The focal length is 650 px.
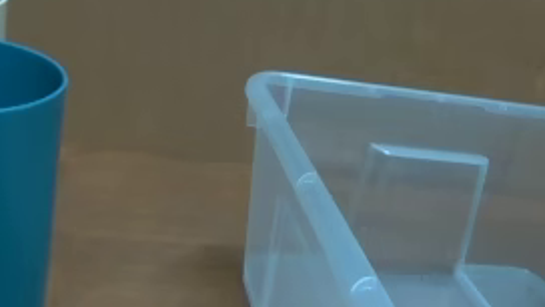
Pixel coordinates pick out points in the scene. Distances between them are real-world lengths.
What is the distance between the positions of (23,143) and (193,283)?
229 millimetres

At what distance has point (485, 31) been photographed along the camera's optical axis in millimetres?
616

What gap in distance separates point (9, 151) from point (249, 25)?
1.275 ft

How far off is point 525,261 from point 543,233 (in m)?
0.027

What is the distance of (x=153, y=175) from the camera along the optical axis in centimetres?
57.1

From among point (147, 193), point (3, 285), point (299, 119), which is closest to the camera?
point (3, 285)

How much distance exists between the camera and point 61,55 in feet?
1.880

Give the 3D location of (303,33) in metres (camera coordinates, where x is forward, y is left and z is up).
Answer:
(0.594, -0.027, 0.104)

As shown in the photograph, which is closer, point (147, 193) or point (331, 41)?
point (147, 193)

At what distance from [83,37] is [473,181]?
343 millimetres

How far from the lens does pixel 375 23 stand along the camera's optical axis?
0.598 meters

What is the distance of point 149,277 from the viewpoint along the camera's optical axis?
0.427m

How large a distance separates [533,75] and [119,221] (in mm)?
416

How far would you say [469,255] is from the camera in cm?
50.1

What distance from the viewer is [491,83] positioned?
637 mm

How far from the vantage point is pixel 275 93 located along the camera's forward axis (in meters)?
0.412

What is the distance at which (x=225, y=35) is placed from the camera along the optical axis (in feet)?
1.922

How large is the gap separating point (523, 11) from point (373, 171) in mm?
262

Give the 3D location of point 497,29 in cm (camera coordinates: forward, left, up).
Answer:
(61.7, -20.7, 11.3)

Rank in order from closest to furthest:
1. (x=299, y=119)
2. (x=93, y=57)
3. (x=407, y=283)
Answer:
(x=299, y=119) → (x=407, y=283) → (x=93, y=57)

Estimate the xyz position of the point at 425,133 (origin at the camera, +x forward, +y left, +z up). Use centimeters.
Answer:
(45.5, -10.6, 1.3)

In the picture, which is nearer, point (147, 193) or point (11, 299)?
point (11, 299)
